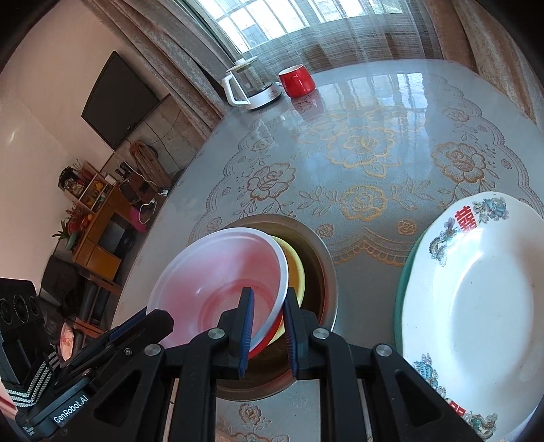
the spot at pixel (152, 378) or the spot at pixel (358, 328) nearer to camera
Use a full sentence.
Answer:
Of the spot at pixel (152, 378) and the spot at pixel (358, 328), nearest the camera position is the spot at pixel (152, 378).
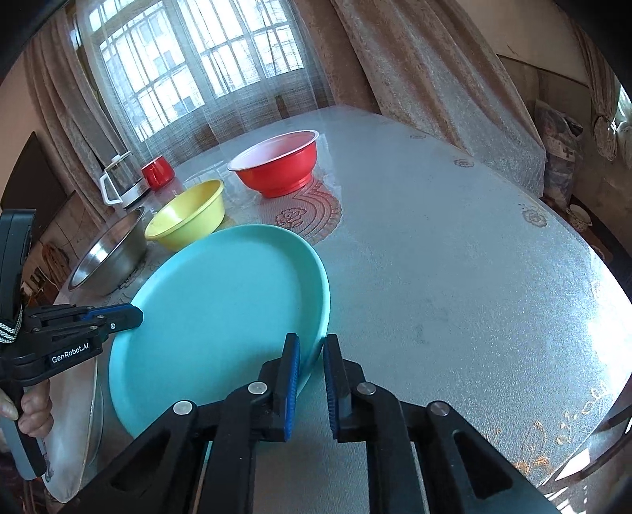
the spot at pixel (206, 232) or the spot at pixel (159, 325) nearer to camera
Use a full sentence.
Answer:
Of the spot at pixel (206, 232) and the spot at pixel (159, 325), nearest the camera position is the spot at pixel (159, 325).
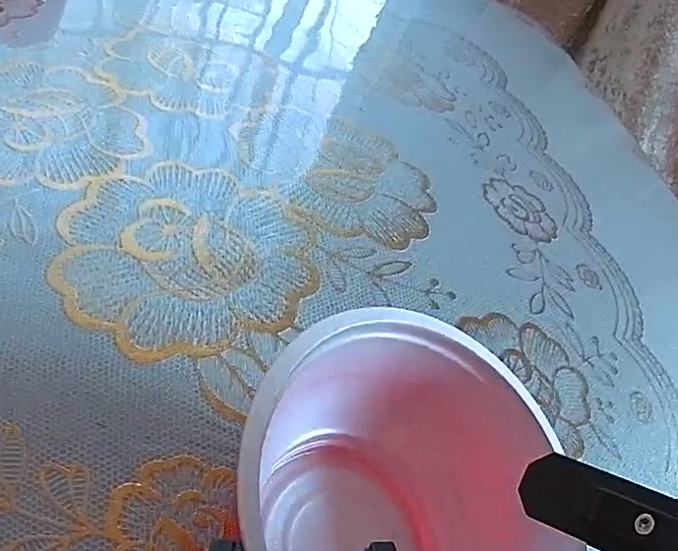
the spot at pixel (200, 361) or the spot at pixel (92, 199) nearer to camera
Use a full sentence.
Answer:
Of the spot at pixel (200, 361) and the spot at pixel (92, 199), nearest the camera position is the spot at pixel (200, 361).
